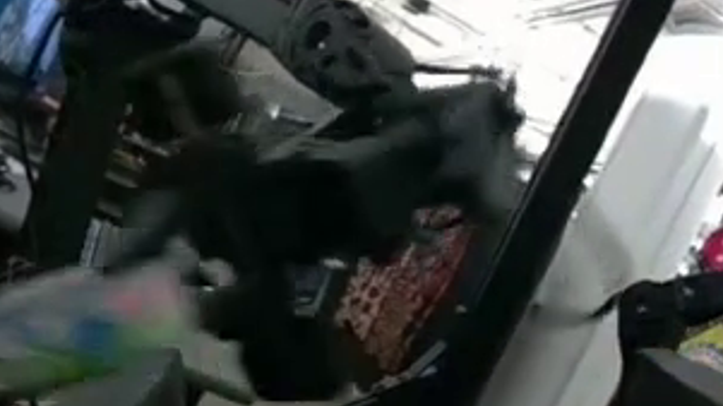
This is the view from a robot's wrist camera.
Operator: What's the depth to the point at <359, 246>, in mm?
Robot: 360
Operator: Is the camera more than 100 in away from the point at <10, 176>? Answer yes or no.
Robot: no
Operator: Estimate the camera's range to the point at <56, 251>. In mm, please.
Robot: 565
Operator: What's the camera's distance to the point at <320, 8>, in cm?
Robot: 45.0
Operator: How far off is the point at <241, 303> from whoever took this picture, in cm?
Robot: 37.1
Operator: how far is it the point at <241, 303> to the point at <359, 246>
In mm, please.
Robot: 64
